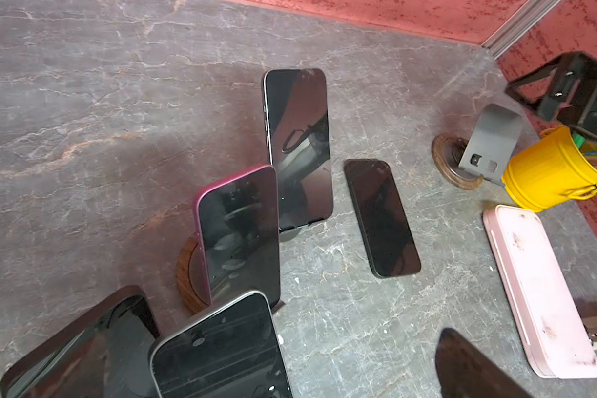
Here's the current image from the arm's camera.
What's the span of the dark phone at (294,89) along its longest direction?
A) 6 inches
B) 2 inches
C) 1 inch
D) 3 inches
A
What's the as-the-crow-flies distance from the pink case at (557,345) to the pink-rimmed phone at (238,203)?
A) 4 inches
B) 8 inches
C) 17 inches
C
